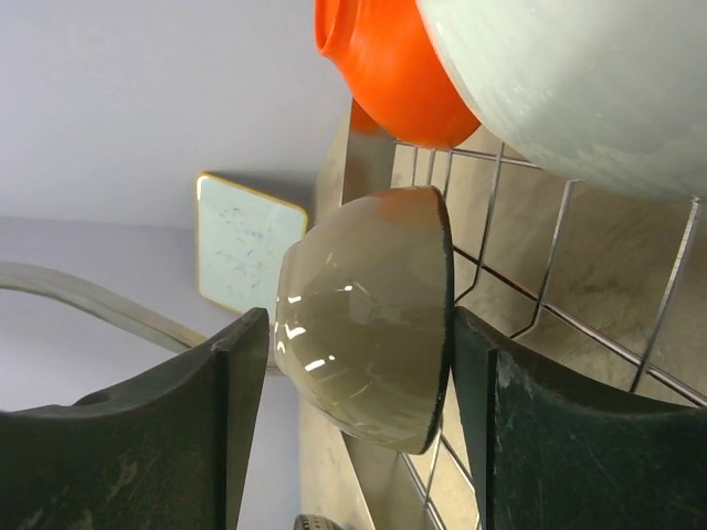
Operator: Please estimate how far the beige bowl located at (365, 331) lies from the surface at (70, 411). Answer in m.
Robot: 0.076 m
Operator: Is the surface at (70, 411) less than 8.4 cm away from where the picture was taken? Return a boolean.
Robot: true
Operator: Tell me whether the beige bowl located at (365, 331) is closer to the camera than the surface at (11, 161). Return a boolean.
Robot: true
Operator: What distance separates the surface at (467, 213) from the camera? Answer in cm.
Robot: 26.8 cm
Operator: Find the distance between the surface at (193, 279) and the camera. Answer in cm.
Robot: 92.7 cm
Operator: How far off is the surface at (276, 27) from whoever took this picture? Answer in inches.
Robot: 18.0 in
